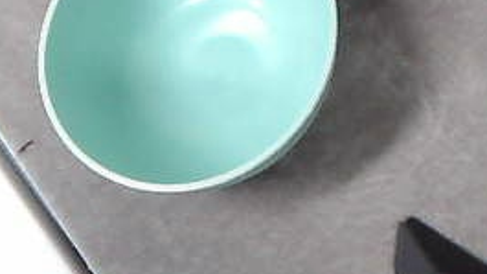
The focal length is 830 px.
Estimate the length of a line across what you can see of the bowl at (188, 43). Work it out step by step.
True size ≈ 11.8 cm
Edges: (39, 44), (337, 44)
Apparent size = 337 - 39 = 298 px
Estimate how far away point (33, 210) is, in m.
0.375
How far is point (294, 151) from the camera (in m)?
0.344
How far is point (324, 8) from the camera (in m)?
0.307
